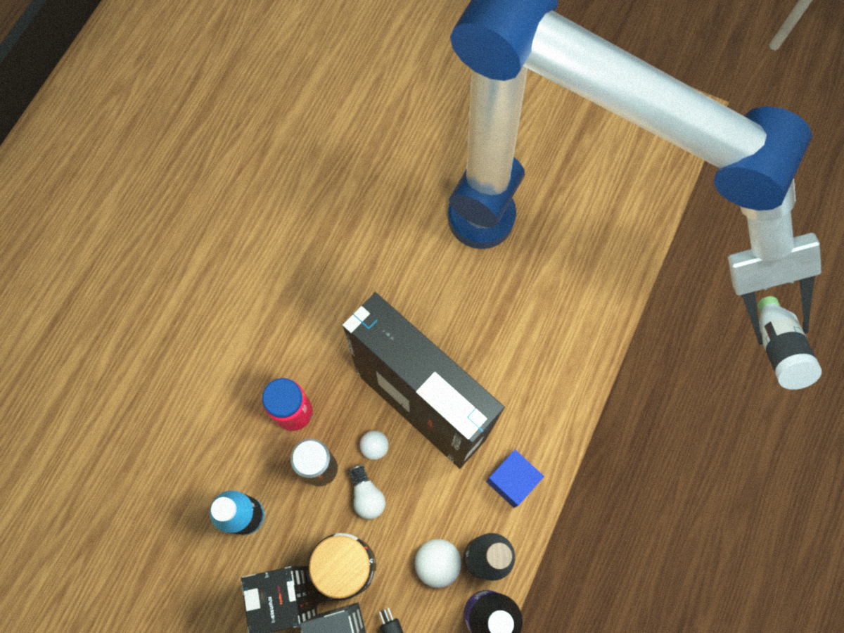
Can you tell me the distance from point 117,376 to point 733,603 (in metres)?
1.431

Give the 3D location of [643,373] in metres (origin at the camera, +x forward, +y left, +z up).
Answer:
(2.011, -0.543, -0.141)

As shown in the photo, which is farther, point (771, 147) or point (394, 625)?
point (394, 625)

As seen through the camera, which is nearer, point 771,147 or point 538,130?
point 771,147

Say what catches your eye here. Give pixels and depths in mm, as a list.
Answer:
- ball (374, 444): 1204 mm

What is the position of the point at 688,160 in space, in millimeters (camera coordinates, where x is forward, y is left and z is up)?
(1391, -452, 264)

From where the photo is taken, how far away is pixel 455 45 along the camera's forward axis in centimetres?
87.8

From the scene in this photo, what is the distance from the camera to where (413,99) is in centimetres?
142.1

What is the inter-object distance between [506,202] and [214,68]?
0.595 meters

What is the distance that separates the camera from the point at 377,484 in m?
1.230

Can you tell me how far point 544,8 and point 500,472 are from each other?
0.637m

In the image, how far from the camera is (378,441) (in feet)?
3.960

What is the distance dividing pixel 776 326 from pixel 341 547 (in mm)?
688

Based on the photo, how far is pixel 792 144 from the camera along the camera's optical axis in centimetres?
94.8

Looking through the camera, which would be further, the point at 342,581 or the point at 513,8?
the point at 342,581

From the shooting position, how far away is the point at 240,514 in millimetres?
1096

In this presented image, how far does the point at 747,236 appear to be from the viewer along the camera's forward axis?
2119 mm

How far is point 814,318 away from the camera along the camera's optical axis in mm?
2057
